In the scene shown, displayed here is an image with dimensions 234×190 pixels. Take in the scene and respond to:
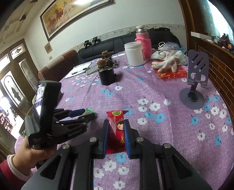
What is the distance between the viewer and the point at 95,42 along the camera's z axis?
1.391m

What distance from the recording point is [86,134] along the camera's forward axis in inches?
7.90

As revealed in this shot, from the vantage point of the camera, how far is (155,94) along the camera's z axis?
214 mm

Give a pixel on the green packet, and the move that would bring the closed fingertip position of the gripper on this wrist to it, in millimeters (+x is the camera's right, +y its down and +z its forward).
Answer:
[89, 110], offset (-79, 0, 124)

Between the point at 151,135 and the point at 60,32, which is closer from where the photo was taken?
the point at 151,135

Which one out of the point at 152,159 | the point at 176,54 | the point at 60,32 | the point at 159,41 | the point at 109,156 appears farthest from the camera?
the point at 60,32

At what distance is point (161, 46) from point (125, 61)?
102.9cm

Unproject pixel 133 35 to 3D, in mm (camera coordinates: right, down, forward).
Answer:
(262, -1004, 1156)

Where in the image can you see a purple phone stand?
(194, 82)

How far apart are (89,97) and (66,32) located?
209.8 cm

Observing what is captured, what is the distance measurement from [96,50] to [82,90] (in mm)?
1298

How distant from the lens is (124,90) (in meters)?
0.286

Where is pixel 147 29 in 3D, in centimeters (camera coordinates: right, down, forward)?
(51.4, -113.8, 109.7)

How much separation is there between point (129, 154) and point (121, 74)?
0.317 meters

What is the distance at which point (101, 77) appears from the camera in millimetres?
318

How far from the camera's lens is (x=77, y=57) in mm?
1540

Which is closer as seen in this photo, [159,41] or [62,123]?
[62,123]

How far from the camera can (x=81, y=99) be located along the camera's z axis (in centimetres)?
31.6

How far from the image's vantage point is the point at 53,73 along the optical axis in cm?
122.7

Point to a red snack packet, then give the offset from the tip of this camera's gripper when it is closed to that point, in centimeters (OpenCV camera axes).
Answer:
(117, 130), offset (0.0, 0.3, -2.3)
